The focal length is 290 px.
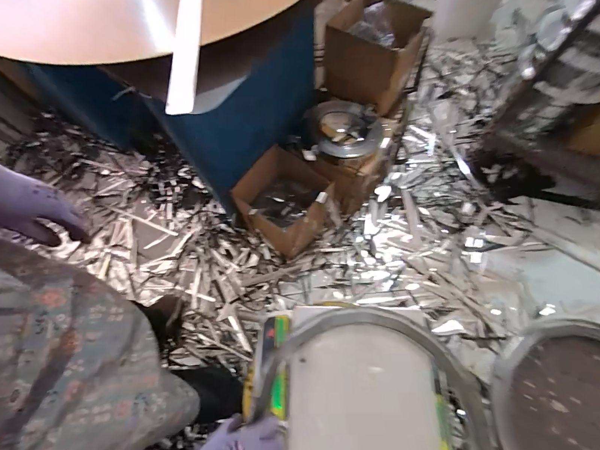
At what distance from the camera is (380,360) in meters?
0.490

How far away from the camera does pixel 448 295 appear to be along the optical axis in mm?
1025

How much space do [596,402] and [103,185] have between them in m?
1.685

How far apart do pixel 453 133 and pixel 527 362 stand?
1065mm

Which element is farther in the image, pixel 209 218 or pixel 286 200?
pixel 209 218

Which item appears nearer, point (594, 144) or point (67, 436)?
point (67, 436)

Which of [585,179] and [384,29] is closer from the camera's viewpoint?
[384,29]

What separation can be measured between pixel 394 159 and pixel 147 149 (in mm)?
1128

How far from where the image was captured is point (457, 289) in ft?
3.393

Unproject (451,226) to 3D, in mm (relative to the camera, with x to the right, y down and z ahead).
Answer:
(596, 7, 1132)

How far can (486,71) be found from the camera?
4.950 ft

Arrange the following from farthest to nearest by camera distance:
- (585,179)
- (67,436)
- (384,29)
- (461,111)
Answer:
(461,111) > (585,179) > (384,29) > (67,436)

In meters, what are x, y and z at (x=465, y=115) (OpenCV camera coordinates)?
(0.783, -0.520, 1.359)

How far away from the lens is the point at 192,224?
1.176 meters

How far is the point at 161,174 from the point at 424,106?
1259 millimetres

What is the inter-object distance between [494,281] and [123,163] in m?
1.596

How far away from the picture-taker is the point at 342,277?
106.9cm

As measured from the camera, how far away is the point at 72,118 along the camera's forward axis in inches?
51.96

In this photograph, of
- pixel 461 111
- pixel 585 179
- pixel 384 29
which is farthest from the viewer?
pixel 461 111

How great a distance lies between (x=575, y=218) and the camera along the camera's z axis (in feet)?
3.782

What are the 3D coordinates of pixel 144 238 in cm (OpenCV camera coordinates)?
(-63.1, 5.4, 118.2)

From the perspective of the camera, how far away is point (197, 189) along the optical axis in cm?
123.9

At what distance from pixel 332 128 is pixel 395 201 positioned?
41.7 cm
